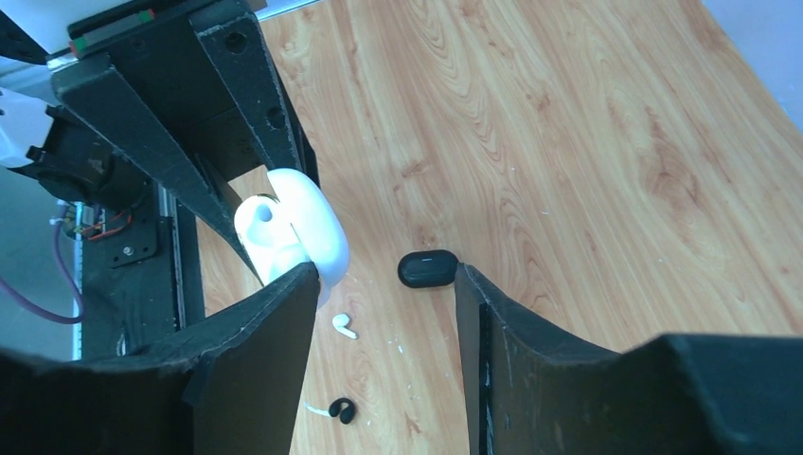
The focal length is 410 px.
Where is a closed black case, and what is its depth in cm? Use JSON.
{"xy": [428, 268], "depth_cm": 43.1}
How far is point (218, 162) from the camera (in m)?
0.206
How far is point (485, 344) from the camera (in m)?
0.090
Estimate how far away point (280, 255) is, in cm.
15.9
